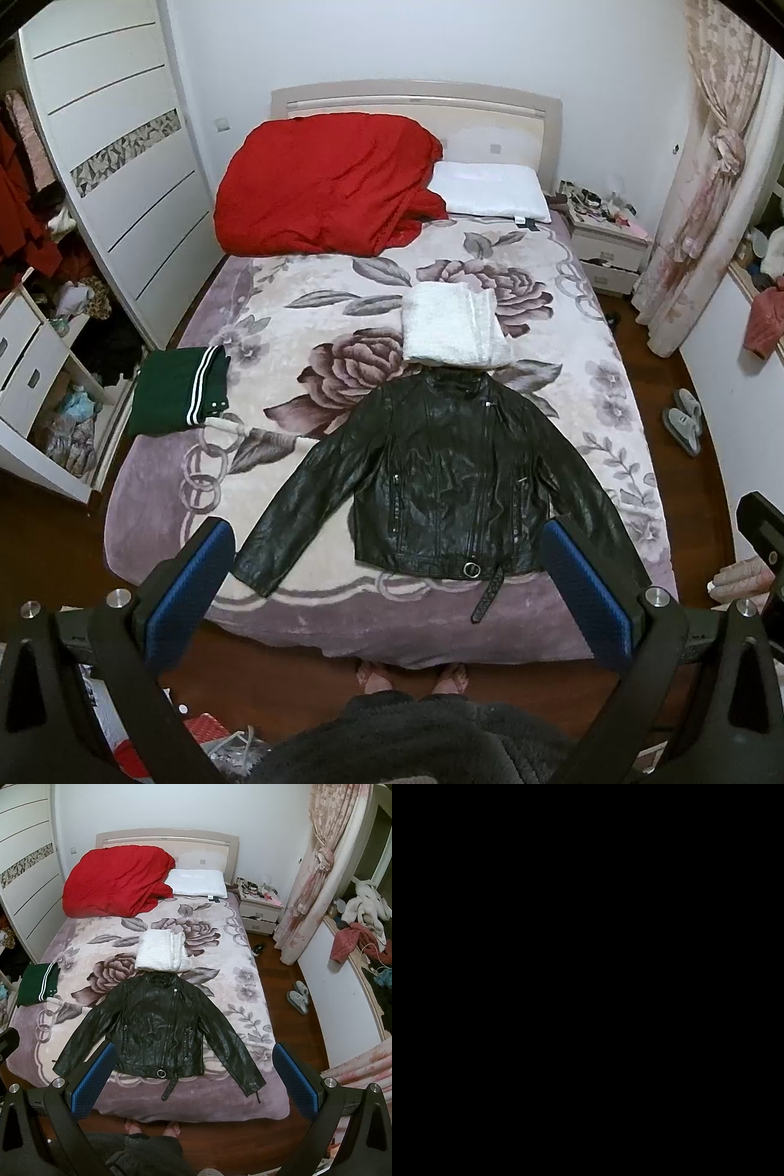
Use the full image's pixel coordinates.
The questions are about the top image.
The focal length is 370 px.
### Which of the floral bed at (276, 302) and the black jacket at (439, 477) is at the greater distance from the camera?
The floral bed is deeper.

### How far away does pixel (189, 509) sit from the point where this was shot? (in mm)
The camera is 753mm from pixel (189, 509).

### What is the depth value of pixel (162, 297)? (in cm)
Estimated at 154.5cm.

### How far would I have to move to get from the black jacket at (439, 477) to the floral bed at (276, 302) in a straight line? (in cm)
Around 75.0cm, point to point.

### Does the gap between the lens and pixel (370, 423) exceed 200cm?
No

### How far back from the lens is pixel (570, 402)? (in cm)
Looks like 88.3cm.

